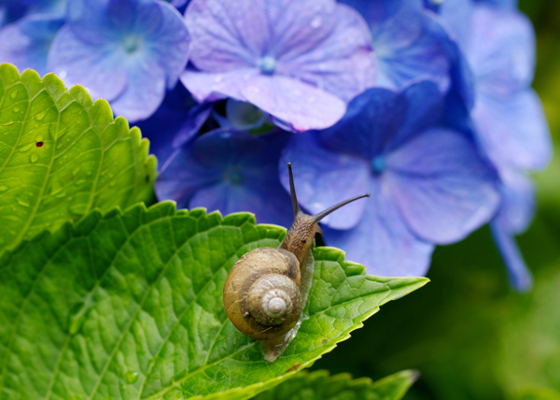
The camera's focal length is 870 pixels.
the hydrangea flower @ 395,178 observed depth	147 millimeters
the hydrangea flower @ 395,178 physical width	35 millimeters
